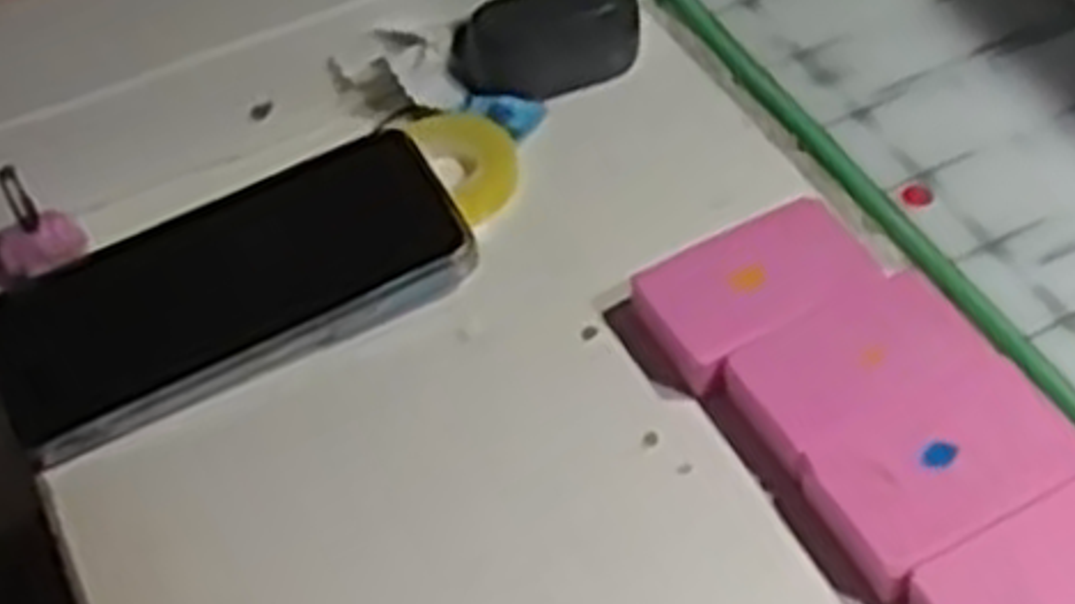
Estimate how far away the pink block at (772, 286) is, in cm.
48.4
